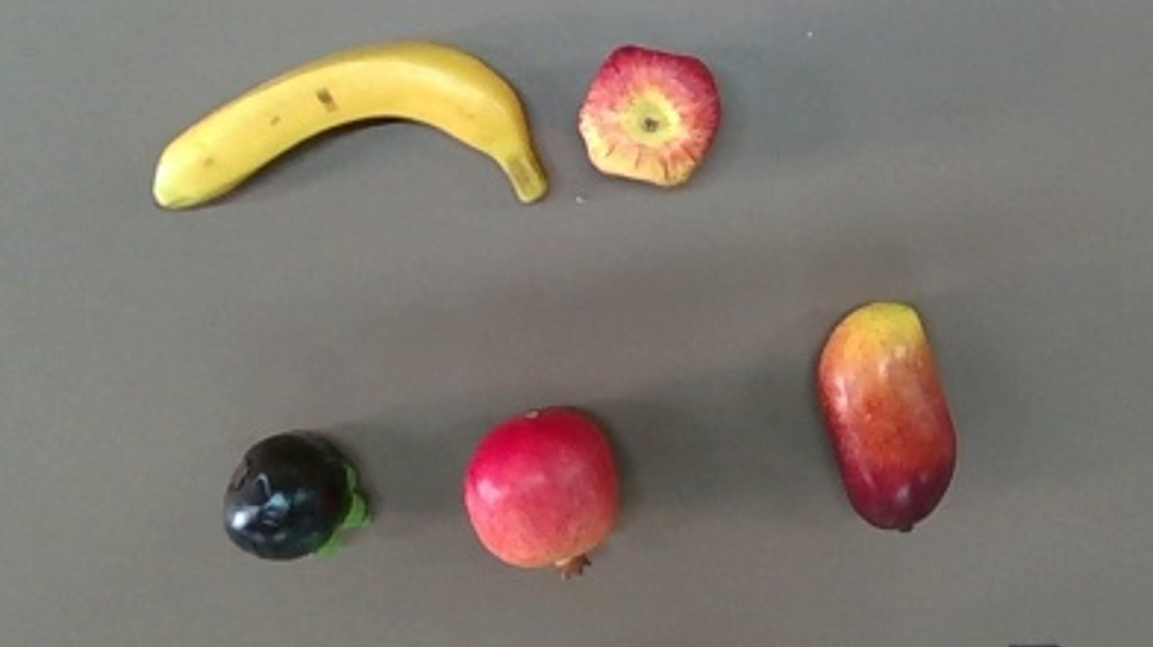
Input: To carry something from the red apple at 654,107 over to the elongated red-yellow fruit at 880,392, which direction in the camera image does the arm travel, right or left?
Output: right
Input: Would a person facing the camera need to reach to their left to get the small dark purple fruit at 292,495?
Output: no
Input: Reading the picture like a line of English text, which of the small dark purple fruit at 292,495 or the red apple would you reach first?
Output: the small dark purple fruit
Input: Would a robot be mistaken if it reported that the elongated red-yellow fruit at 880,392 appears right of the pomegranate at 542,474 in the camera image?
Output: no
